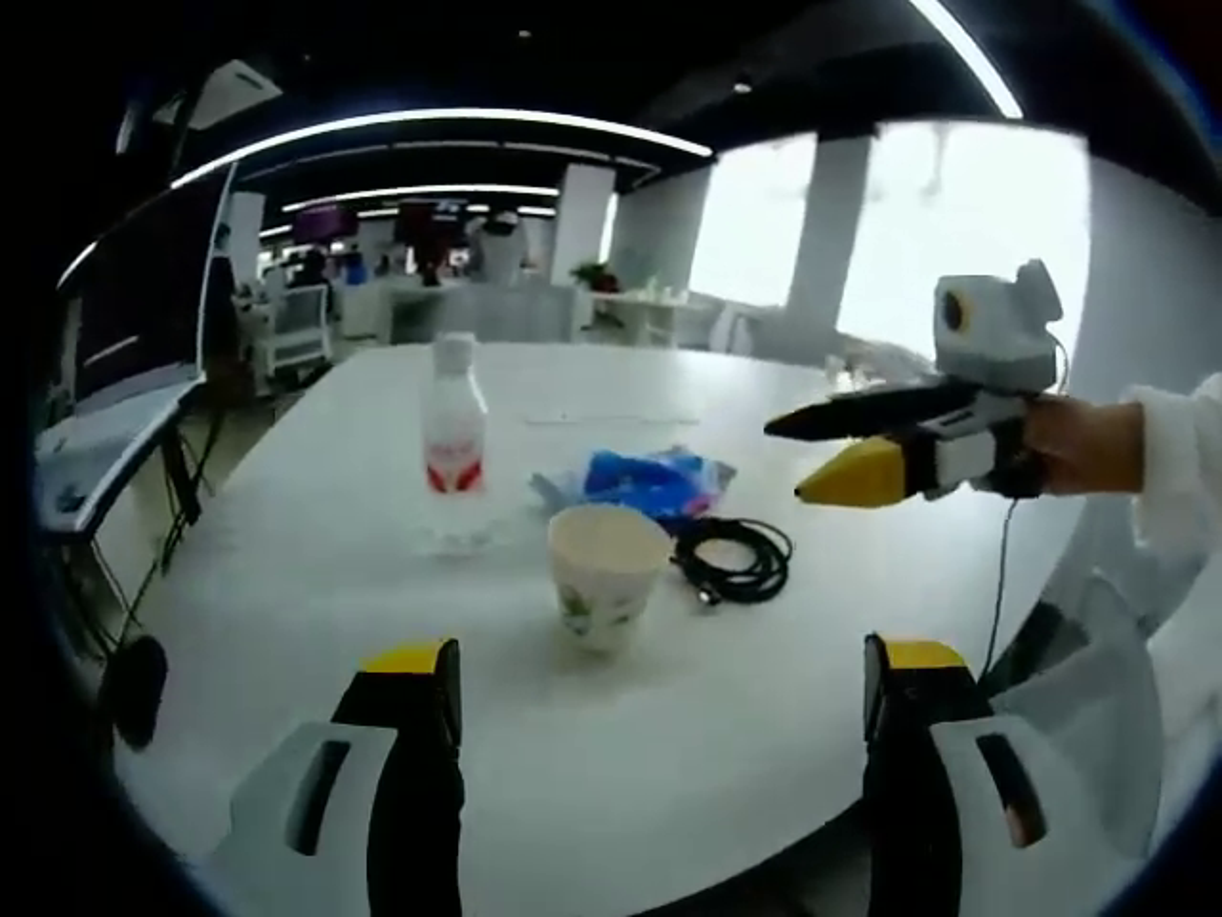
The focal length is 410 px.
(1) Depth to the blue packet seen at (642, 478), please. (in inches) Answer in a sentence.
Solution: Seen from the camera, the blue packet seen at (642, 478) lies at a depth of 16.3 inches.
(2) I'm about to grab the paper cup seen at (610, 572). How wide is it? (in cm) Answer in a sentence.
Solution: The estimated width of the paper cup seen at (610, 572) is 6.8 centimetres.
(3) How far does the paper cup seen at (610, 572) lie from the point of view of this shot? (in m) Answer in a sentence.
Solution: The paper cup seen at (610, 572) is at a depth of 0.213 metres.
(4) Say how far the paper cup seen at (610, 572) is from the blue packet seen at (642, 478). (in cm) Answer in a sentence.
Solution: Taking depth into account, the paper cup seen at (610, 572) and the blue packet seen at (642, 478) are 20.6 centimetres apart.
